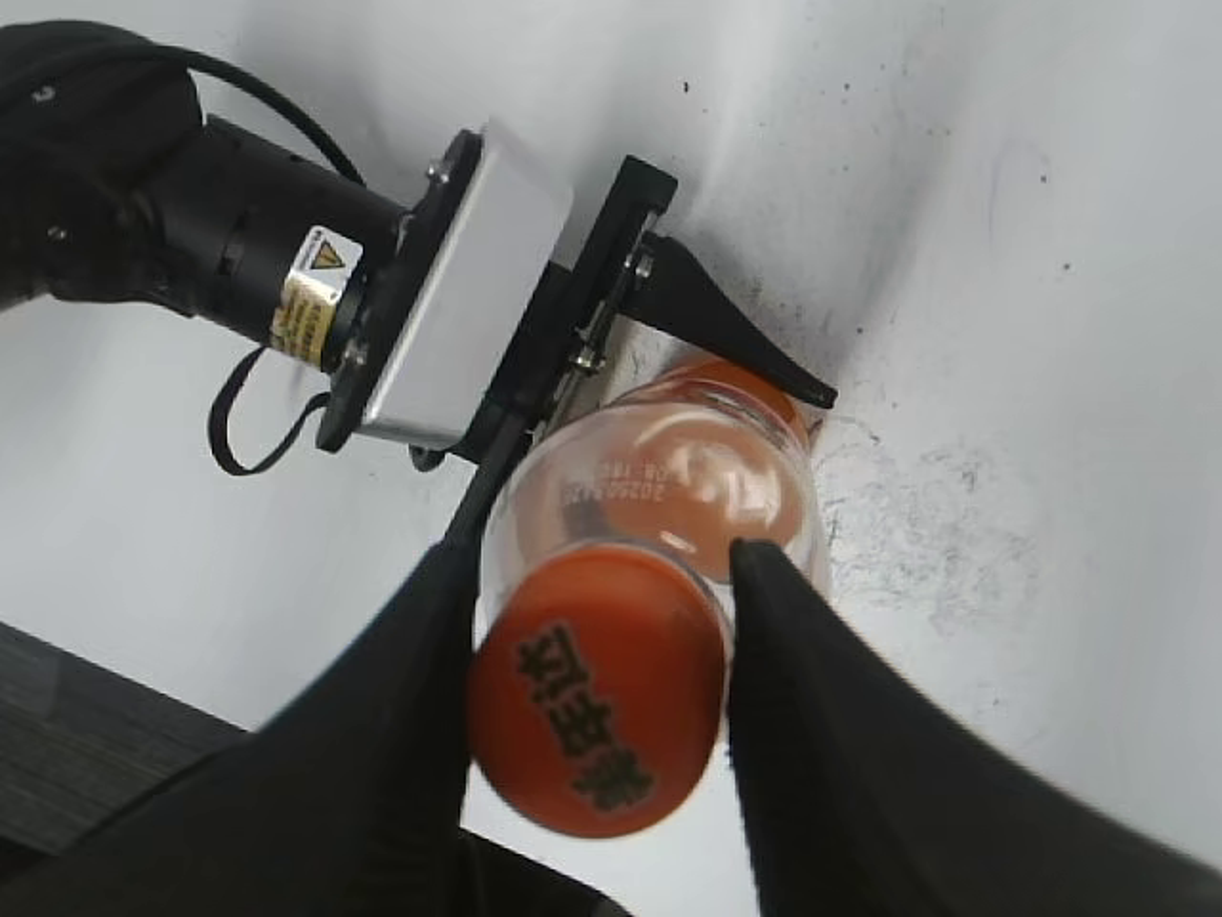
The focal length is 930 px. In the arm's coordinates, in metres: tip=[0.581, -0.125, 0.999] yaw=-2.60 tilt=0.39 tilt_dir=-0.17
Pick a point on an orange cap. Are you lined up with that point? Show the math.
Orange cap: pixel (596, 682)
Going straight down, the gripper lands at: (606, 619)
Error right in the picture ≈ 0.004 m
Error up in the picture ≈ 0.001 m
Picture right, in the arm's axes = (cos(yaw), sin(yaw)) = (cos(-2.60), sin(-2.60)) = (-0.857, -0.516)
Picture up, in the arm's axes = (-sin(yaw), cos(yaw)) = (0.516, -0.857)
Move = error right * picture right + error up * picture up = 0.004 * (-0.857, -0.516) + 0.001 * (0.516, -0.857) = (-0.003, -0.003) m
Target = tip + move = (0.581, -0.125) + (-0.003, -0.003) = (0.578, -0.128) m
Distance to move = sqrt((-0.003)^2 + (-0.003)^2) = 0.004 m
Lined up (within 0.02 m)? 0.004 < 0.02, so yes
